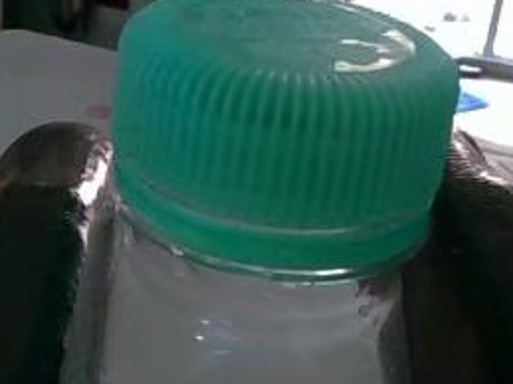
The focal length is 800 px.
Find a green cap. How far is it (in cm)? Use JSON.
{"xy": [284, 119], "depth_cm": 6.3}
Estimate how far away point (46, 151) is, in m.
0.084
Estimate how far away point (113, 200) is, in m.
0.077
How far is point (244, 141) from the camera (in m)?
0.064
